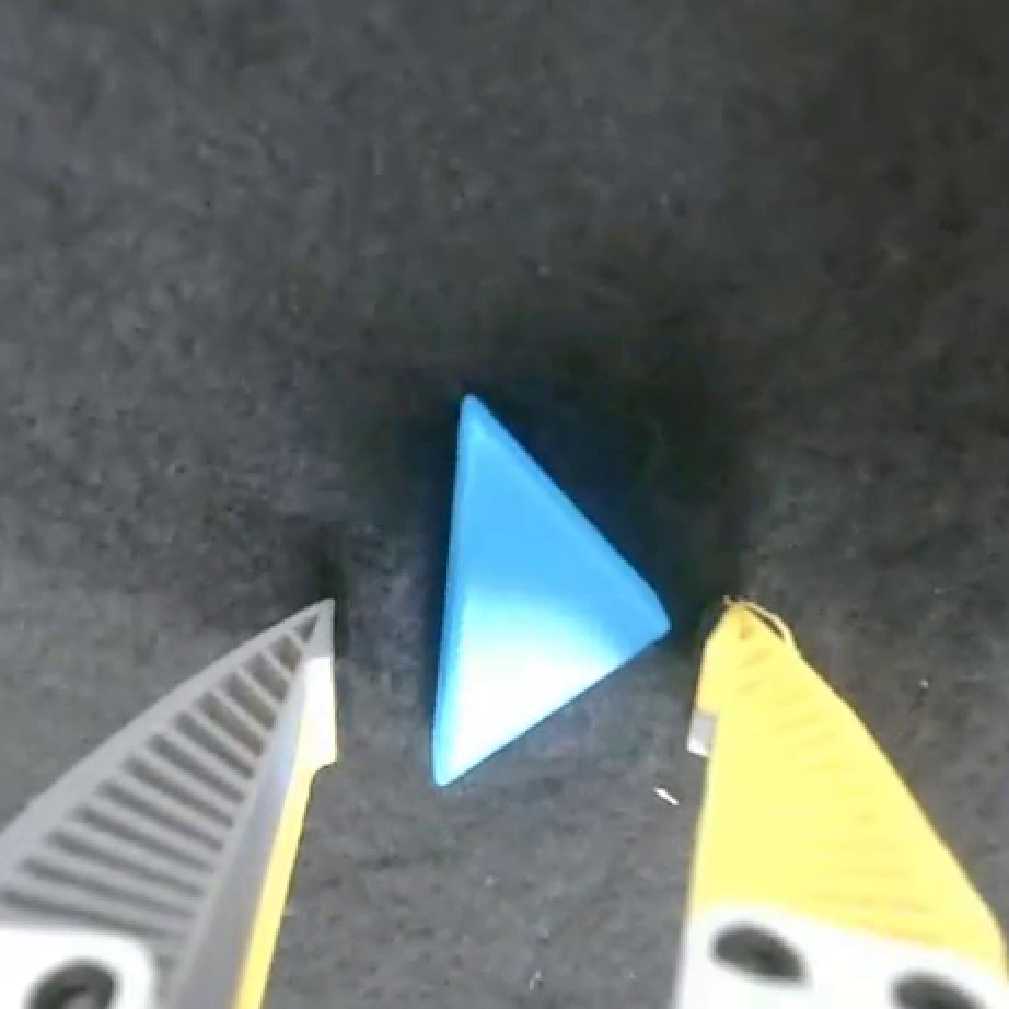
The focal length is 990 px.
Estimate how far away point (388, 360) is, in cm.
9.8
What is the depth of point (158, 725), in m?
0.098
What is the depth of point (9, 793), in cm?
12.2
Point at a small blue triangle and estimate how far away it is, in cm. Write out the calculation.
Position in the image: (532, 589)
Edges: (445, 589), (663, 607)
Apparent size = sqrt((663 - 445)^2 + (607 - 589)^2) = 219 px
Real size ≈ 2.4 cm
Depth = focal length * real size / apparent size = 990 * 2.4 / 219 = 10.8 cm
